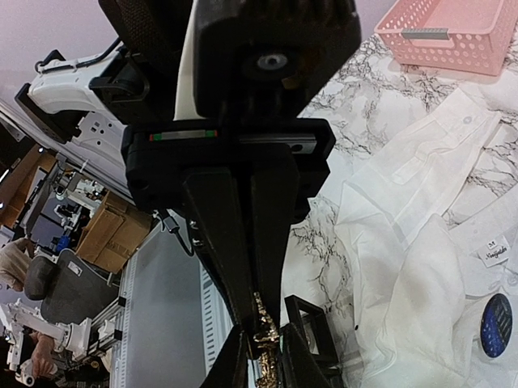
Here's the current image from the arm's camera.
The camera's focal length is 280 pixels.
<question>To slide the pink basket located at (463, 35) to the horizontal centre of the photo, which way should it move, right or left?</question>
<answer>Left.</answer>
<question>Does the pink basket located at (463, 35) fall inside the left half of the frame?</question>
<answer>No.</answer>
